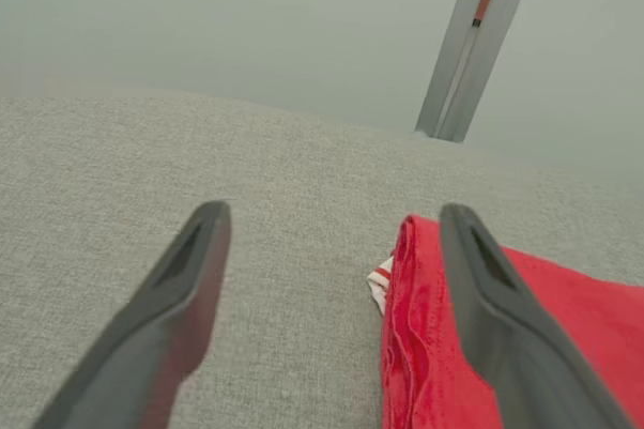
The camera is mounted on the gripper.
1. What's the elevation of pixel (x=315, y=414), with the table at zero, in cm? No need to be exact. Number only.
0
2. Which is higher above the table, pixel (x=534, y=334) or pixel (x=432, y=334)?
pixel (x=534, y=334)
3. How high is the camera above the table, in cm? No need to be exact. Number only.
19
